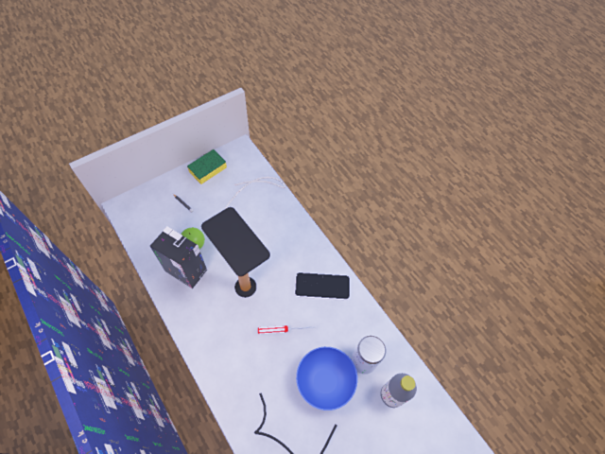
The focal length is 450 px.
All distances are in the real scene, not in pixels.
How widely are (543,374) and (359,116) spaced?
4.826ft

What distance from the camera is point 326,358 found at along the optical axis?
3.661 ft

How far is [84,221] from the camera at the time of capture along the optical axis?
2.025 metres

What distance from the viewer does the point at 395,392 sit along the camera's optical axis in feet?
3.207

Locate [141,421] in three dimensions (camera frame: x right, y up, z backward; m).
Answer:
(-0.436, -0.525, -1.206)

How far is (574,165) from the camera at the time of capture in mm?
2262

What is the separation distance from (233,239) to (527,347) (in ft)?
4.684

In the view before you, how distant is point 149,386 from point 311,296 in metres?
0.794

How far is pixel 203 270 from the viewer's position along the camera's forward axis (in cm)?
121.3

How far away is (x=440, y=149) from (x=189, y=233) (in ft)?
5.031

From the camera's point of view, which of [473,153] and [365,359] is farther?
[473,153]

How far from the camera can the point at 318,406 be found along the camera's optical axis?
3.431ft

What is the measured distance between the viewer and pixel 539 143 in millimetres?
2327

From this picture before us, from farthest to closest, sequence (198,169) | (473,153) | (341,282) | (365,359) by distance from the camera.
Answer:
1. (473,153)
2. (198,169)
3. (341,282)
4. (365,359)

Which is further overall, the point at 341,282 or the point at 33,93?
the point at 33,93

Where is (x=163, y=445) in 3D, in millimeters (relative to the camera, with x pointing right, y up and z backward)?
(-406, -634, -1298)

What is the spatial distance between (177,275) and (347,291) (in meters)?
0.458

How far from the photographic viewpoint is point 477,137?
2.334 metres

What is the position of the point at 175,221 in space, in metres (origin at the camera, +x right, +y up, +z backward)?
(-0.374, 0.015, -1.310)

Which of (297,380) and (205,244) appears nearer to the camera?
(297,380)

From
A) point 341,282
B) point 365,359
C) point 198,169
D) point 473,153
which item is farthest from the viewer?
point 473,153

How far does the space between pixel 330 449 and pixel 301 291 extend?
15.30 inches

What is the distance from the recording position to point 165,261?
112.8cm
